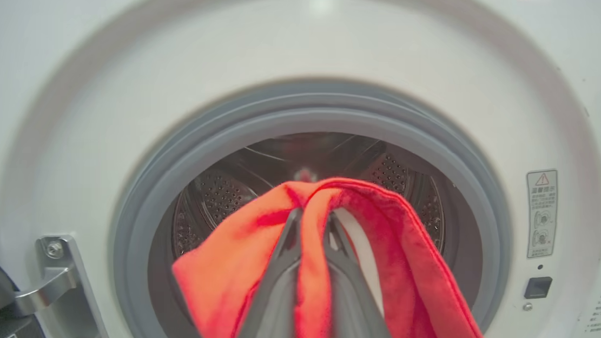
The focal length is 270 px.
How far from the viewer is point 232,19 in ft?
0.524

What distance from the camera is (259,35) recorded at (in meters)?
0.162

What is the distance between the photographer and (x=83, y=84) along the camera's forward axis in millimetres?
158

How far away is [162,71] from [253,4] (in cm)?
6.7

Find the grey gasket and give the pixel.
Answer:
[142, 206]

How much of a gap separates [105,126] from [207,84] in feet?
0.231

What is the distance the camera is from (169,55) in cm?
16.1

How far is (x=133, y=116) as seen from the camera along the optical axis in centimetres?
16.7

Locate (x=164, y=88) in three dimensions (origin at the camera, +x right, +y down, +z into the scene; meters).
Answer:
(-0.082, -0.048, 0.164)

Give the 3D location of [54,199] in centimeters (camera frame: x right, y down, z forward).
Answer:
(-16.3, 2.0, 17.4)

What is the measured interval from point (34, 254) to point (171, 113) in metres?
0.143

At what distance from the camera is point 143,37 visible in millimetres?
155

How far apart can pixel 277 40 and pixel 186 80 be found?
0.060 m

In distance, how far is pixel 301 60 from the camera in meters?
0.163

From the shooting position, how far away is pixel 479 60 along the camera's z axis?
0.560ft
